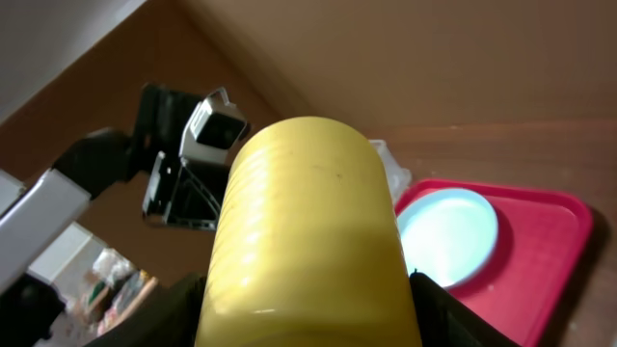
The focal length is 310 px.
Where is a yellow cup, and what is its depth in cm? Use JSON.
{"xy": [307, 288], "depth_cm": 7.3}
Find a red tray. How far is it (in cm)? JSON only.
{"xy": [511, 294], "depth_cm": 37.6}
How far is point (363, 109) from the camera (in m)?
0.887
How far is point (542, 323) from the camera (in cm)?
32.8
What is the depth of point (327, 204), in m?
0.089
